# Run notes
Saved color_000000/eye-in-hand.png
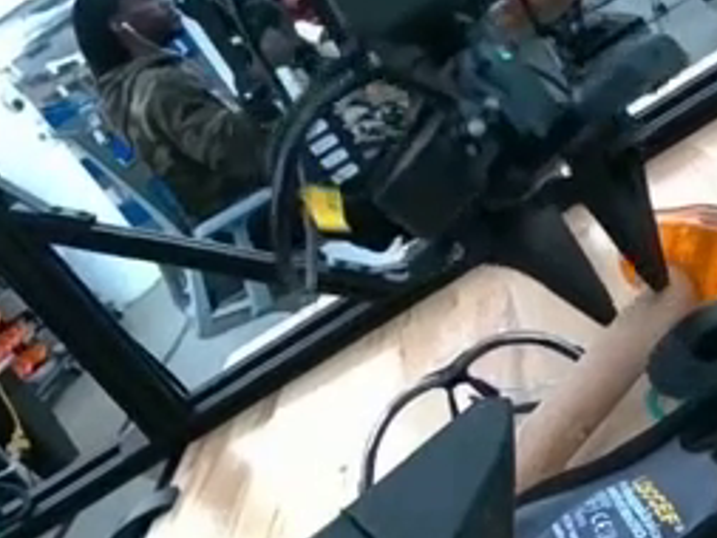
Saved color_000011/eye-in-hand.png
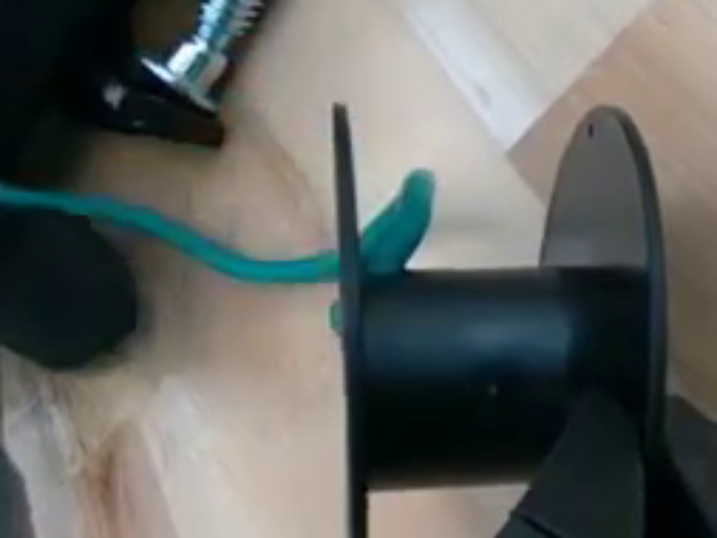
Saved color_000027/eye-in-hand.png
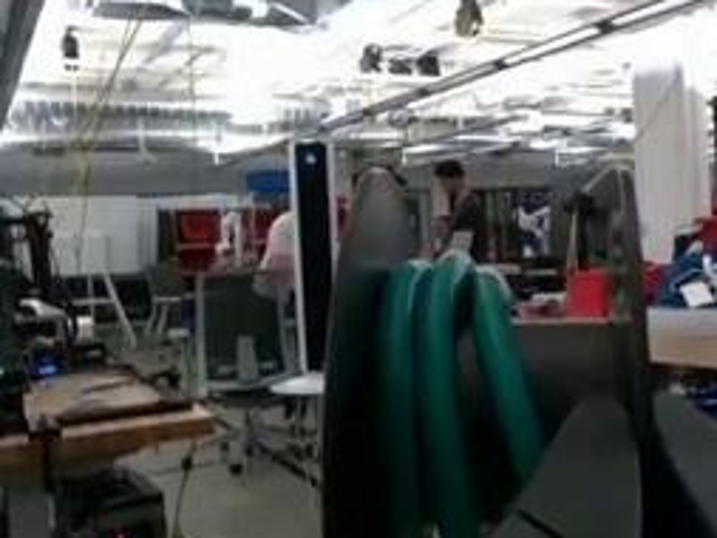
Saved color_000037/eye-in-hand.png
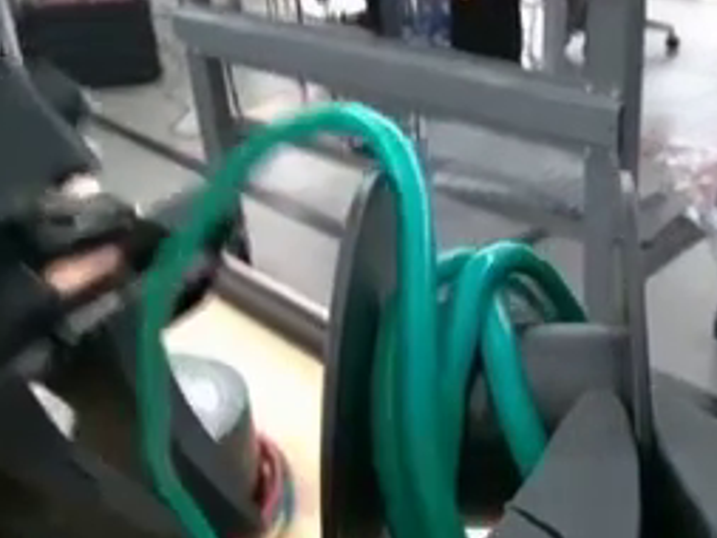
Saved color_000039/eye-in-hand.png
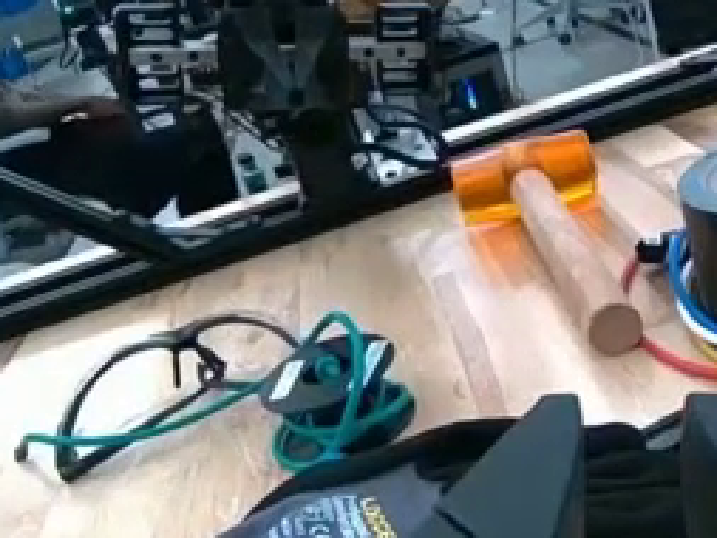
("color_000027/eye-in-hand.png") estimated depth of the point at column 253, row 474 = 5093 millimeters
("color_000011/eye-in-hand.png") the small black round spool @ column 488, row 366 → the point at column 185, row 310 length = 113 millimeters
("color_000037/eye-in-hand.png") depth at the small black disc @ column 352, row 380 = 112 millimeters
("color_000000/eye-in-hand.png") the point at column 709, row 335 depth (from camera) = 377 millimeters
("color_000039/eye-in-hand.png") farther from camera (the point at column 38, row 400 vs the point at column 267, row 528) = the point at column 38, row 400
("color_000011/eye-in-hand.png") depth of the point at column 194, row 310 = 208 millimeters
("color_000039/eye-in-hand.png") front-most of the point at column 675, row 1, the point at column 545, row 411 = the point at column 545, row 411
